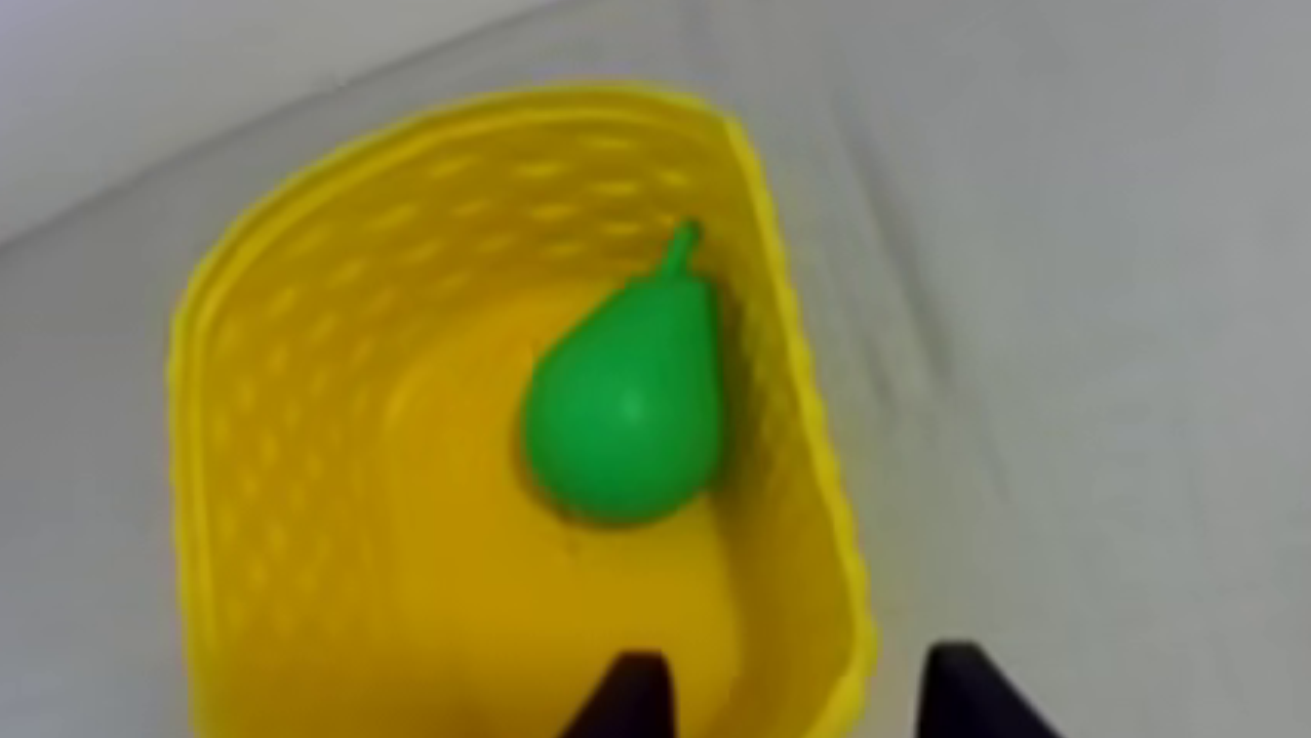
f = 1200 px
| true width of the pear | 5.8 cm. |
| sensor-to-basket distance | 36.1 cm. |
